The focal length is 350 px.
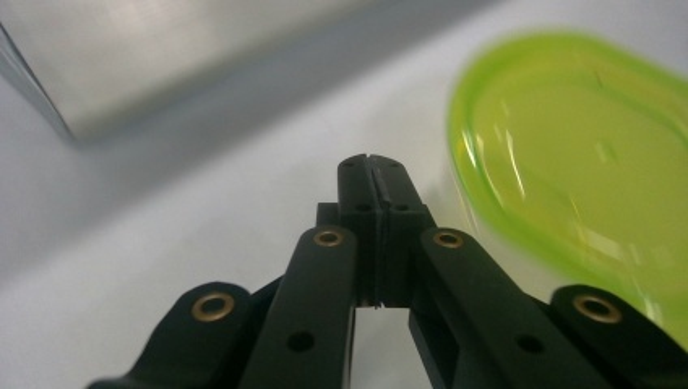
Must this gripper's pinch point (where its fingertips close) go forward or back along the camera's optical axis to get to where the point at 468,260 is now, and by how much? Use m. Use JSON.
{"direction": "back", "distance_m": 0.042}

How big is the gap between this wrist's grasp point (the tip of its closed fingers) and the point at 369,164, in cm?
1.8

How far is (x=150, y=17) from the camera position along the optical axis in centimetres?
17.8

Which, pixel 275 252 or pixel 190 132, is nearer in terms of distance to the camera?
pixel 275 252

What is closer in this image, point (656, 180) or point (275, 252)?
point (275, 252)

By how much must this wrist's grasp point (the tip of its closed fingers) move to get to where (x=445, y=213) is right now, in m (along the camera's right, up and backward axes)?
(0.036, -0.002, -0.047)

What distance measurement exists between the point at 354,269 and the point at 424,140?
0.12m

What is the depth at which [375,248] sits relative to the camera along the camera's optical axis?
87 millimetres

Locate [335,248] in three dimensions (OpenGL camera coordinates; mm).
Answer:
(-2, -12, -75)

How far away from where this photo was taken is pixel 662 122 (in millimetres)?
205

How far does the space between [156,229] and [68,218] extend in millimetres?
34

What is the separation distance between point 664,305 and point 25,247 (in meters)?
0.26

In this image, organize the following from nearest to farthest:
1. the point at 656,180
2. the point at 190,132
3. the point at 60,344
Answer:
the point at 60,344
the point at 190,132
the point at 656,180

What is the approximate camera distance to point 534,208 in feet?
0.56

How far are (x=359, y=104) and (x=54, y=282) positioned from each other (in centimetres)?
15.0

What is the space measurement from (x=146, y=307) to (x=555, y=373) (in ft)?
0.42

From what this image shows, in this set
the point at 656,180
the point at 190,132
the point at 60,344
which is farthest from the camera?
the point at 656,180

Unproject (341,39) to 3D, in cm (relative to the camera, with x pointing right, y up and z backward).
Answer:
(0.0, 9.1, -20.6)

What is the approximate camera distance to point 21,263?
12.8cm

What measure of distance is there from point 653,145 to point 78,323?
28.6 centimetres

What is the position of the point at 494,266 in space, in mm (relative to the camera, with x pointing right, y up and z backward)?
(30, -14, -68)

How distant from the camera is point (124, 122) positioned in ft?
0.53

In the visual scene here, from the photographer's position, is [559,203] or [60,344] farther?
[559,203]

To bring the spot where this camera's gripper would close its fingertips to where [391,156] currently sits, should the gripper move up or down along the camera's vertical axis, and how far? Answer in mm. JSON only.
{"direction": "up", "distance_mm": 25}

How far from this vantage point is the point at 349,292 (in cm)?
6.3

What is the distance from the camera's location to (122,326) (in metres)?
0.12

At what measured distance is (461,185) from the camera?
168 millimetres
